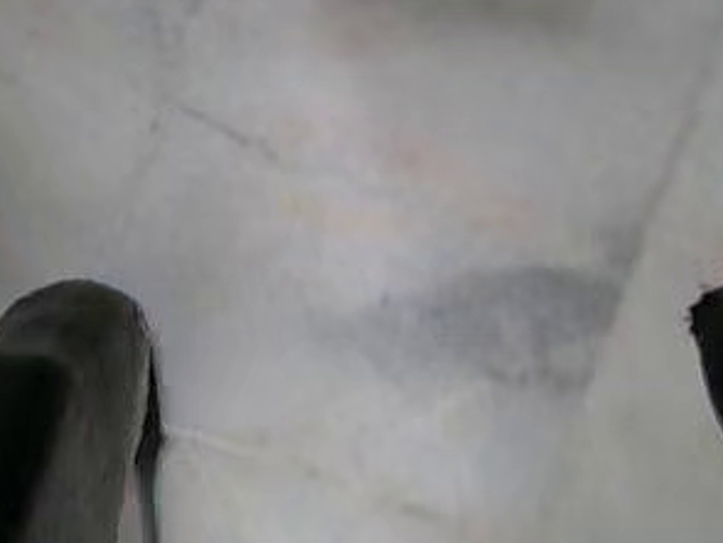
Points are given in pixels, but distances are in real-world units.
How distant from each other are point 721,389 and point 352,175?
0.52 metres

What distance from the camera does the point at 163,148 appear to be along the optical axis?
589 millimetres

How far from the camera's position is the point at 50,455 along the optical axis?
0.07 metres

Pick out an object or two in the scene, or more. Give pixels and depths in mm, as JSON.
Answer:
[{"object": "marble floor", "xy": [426, 11], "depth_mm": 604}]

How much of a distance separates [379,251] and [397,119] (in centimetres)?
8.3

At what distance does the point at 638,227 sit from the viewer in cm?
64.1

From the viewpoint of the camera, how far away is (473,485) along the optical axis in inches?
25.28

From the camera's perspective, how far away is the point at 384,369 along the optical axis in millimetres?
626

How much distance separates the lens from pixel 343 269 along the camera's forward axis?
615 mm

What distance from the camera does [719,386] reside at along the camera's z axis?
10.1 centimetres

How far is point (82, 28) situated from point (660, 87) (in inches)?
14.24

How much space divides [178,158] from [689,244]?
1.080ft

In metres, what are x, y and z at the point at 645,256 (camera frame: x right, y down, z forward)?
(0.179, -0.010, 0.644)

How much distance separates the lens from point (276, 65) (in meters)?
0.59

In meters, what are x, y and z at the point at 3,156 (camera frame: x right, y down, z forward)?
(-0.216, -0.070, 0.576)
